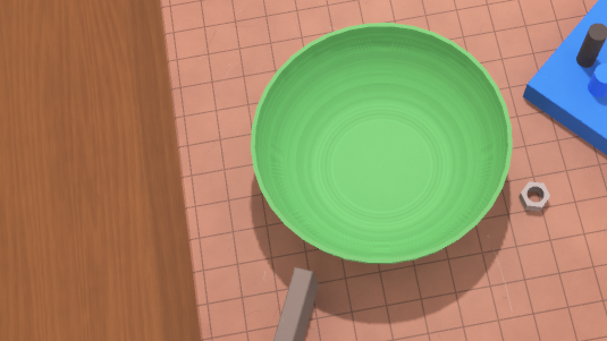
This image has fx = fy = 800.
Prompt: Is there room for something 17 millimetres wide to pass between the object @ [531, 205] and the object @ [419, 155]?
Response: Yes

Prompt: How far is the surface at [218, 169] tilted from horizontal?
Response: Approximately 0 degrees

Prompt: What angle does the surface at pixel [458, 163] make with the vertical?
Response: Approximately 57 degrees

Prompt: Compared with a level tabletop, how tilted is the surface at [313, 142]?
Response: Approximately 32 degrees

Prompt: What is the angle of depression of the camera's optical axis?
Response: Approximately 67 degrees

